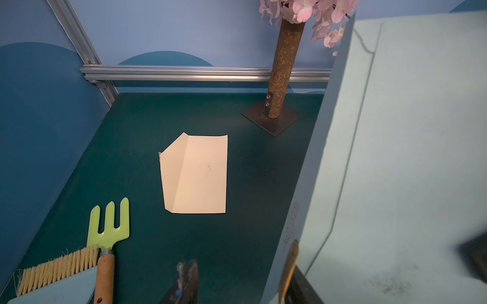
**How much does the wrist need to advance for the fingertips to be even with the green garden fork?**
6.2 in

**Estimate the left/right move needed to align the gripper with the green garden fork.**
9.8 in left

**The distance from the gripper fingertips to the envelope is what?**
13.8 in

